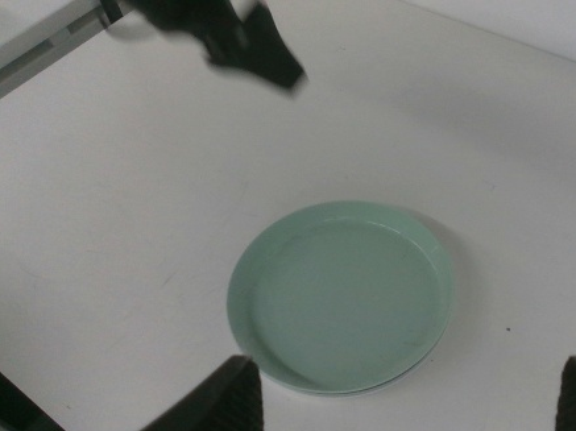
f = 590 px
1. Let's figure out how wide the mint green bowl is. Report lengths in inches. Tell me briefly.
Close to 7.2 inches.
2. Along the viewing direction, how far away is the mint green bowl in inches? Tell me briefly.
Somewhere near 20.1 inches.
